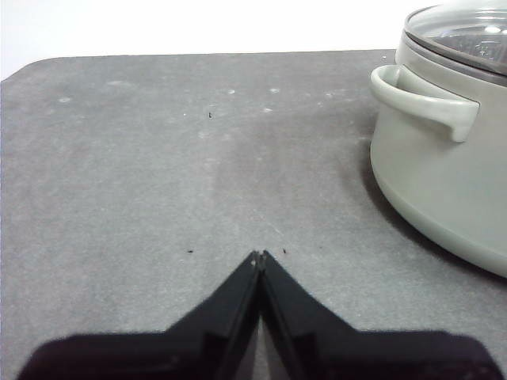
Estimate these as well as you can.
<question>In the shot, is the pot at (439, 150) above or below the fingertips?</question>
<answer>above</answer>
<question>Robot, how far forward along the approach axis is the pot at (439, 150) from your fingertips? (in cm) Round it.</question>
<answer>11 centimetres</answer>
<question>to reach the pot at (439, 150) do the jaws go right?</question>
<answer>yes</answer>
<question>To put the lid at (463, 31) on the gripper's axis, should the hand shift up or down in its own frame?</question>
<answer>up</answer>
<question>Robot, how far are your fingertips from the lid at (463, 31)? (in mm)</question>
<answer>307 millimetres</answer>
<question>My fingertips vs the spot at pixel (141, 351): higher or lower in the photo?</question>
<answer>higher</answer>
